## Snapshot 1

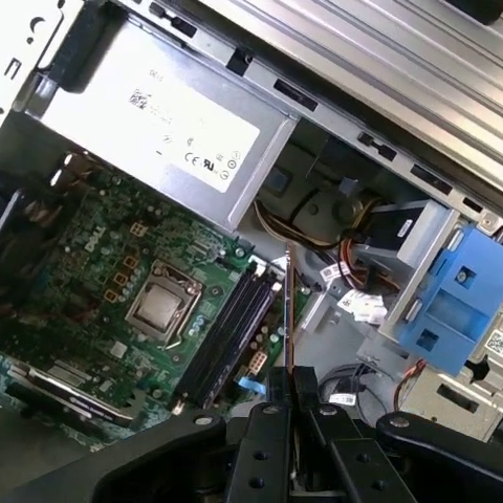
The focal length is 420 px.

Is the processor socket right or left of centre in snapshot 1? left
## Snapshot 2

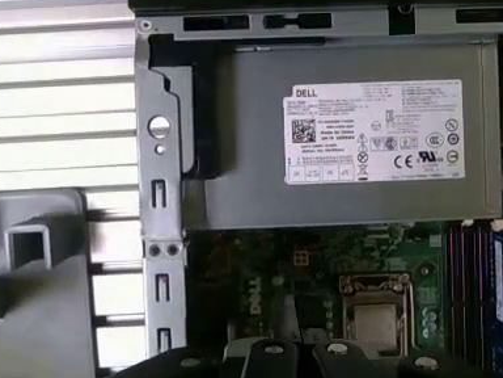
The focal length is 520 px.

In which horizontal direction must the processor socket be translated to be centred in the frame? left
